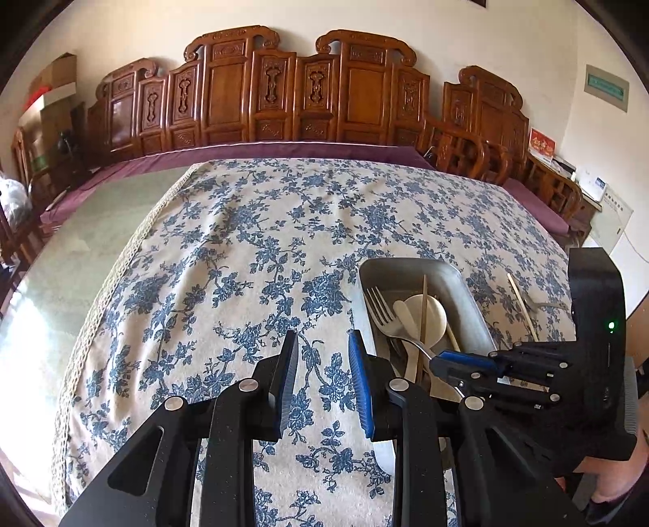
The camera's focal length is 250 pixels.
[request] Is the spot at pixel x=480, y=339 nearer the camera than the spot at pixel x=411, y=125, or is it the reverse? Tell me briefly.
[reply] The spot at pixel x=480, y=339, it seems.
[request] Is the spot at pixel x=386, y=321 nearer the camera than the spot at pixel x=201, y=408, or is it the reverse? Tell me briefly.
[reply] The spot at pixel x=201, y=408, it seems.
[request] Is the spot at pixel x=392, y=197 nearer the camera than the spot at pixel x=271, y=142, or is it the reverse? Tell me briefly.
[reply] The spot at pixel x=392, y=197, it seems.
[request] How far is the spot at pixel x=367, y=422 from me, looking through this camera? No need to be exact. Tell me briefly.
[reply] Its depth is about 3 inches.
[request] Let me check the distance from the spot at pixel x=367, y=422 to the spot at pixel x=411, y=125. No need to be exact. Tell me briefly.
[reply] roughly 55 inches
